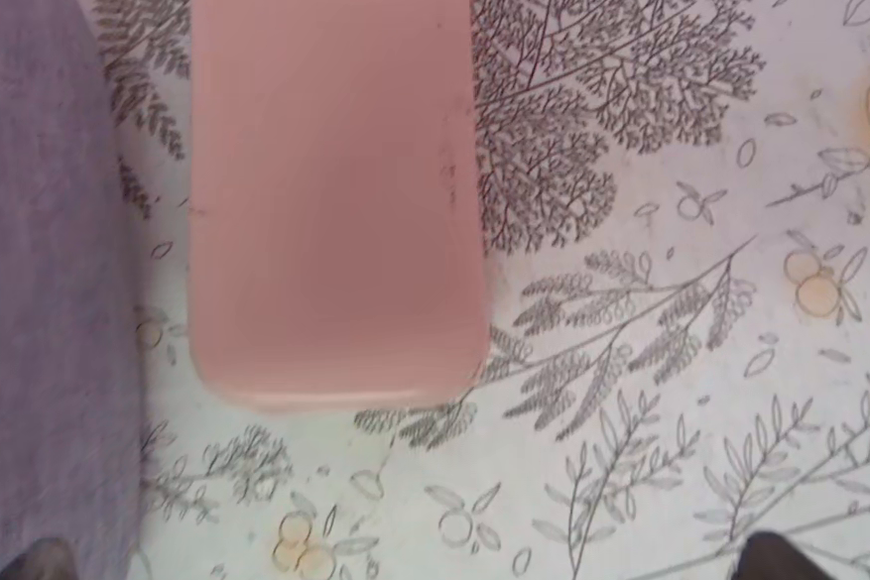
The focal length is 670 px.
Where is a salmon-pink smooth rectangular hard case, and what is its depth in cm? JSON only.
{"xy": [337, 272], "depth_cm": 15.1}
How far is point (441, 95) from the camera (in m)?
0.15
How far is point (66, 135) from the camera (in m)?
0.15
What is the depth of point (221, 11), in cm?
16.1
